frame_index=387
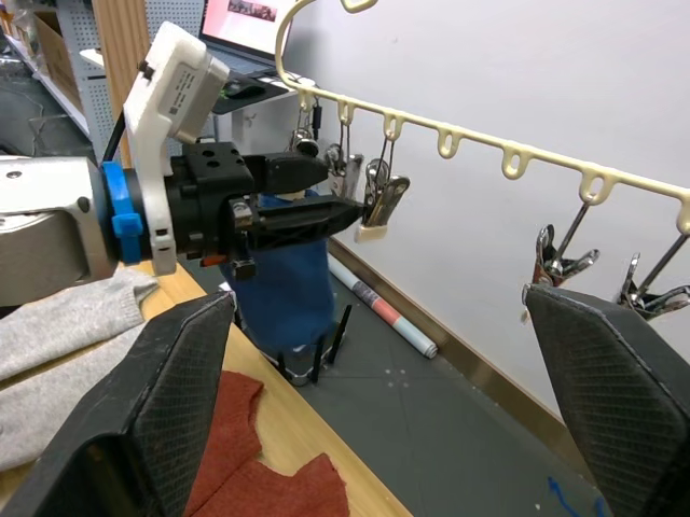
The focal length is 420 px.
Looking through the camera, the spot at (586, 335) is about 7.9 centimetres away.
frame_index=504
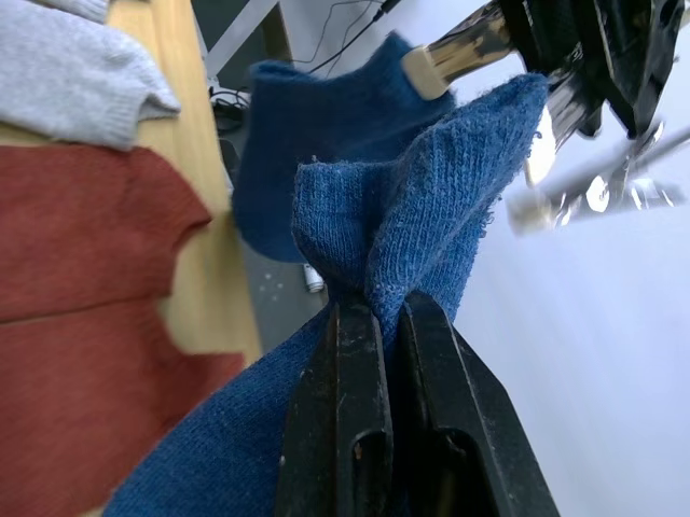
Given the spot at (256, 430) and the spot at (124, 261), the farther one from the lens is the spot at (124, 261).
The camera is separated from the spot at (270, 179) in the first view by 25.9 centimetres.
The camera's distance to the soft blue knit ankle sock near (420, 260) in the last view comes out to 8.6 centimetres.
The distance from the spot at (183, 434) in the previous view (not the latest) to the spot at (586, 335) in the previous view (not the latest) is 7.6 centimetres.
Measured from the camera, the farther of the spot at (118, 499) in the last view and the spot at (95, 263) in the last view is the spot at (95, 263) in the last view.
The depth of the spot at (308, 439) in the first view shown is 35.1 centimetres.
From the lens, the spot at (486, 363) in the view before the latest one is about 116.4 centimetres away.
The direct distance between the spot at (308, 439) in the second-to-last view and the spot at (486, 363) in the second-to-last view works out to 92.8 centimetres.
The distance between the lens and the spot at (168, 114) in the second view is 27.8 centimetres.
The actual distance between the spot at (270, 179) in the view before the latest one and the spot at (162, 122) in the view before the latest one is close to 8.2 centimetres.
